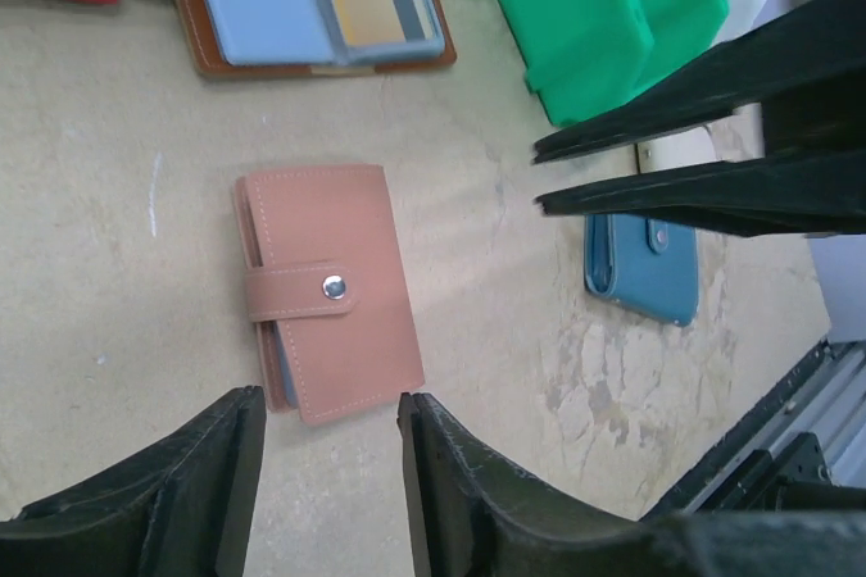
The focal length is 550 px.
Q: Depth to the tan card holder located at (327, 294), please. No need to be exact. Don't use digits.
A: twenty-three centimetres
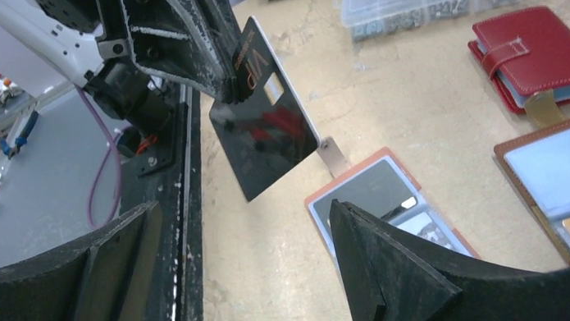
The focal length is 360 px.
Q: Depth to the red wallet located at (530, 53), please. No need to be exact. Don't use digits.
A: thirty-two centimetres
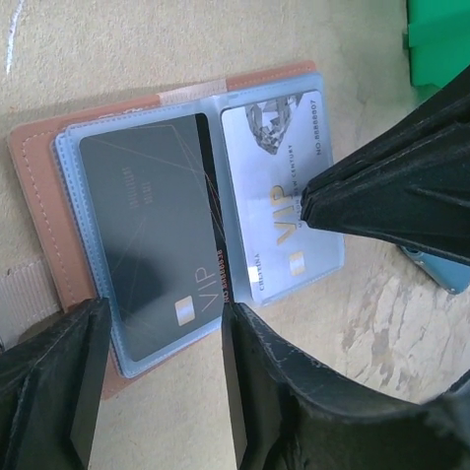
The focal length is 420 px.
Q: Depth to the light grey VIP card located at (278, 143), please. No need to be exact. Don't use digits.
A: eighteen centimetres
